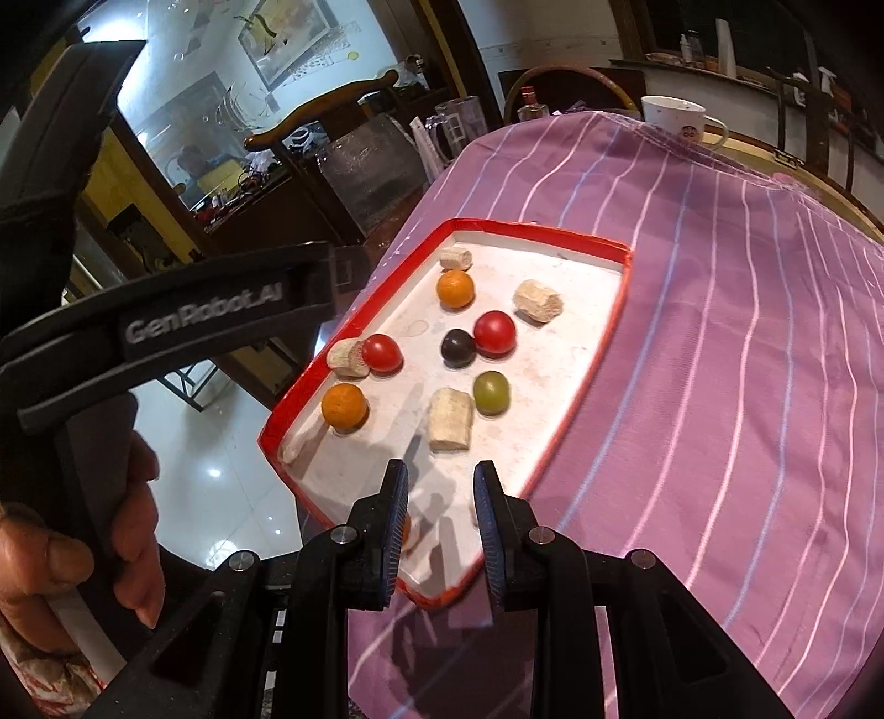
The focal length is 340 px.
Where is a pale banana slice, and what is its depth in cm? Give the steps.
Location: (449, 430)
Endpoints: (449, 450), (452, 389)
Size in pixels = √((452 - 449)² + (450 - 389)²) = 61 px
Physical size ≈ 3.9 cm
Distance from the camera = focal length · physical size / size in pixels = 340 · 3.9 / 61 = 21.7 cm
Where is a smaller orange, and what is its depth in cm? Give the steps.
Location: (456, 288)
Endpoints: (436, 289), (474, 289)
Size in pixels = 474 - 436 = 38 px
Physical size ≈ 3.3 cm
Distance from the camera = focal length · physical size / size in pixels = 340 · 3.3 / 38 = 29.5 cm
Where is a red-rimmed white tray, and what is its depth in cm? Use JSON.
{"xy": [551, 368], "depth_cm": 23.2}
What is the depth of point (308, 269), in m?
0.069
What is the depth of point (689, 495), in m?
0.150
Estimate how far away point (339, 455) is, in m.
0.252
